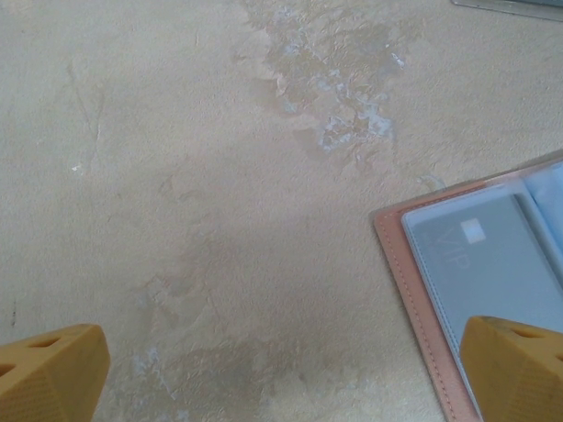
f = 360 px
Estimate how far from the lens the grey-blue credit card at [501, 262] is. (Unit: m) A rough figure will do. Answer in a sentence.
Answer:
It's 0.17 m away.
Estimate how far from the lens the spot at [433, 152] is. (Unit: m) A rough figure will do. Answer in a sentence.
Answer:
It's 0.19 m away.
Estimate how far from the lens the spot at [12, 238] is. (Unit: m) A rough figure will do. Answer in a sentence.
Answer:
It's 0.20 m away.
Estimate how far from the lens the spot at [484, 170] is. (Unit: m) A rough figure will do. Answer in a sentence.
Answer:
It's 0.19 m away.
